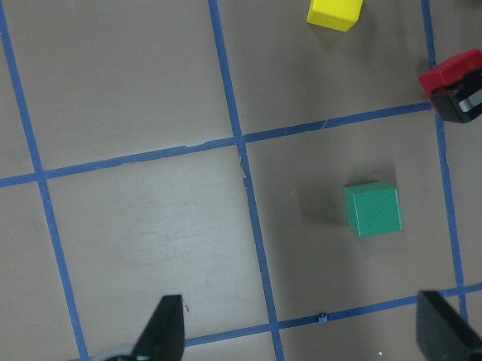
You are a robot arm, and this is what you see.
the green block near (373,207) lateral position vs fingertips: 0.10 meters right
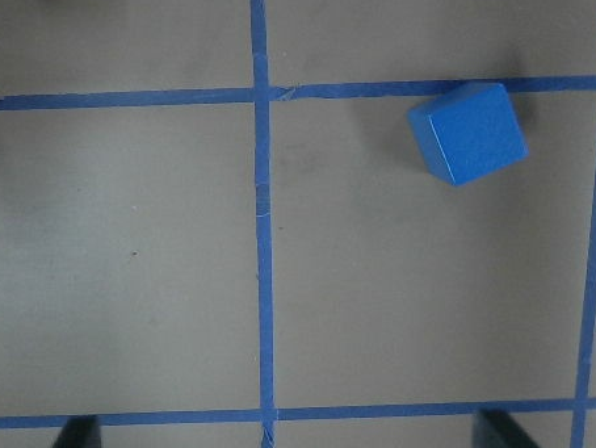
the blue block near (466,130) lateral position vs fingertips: 0.13 meters right
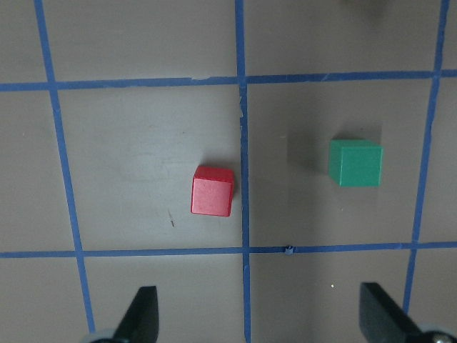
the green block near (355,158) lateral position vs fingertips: 0.13 meters right
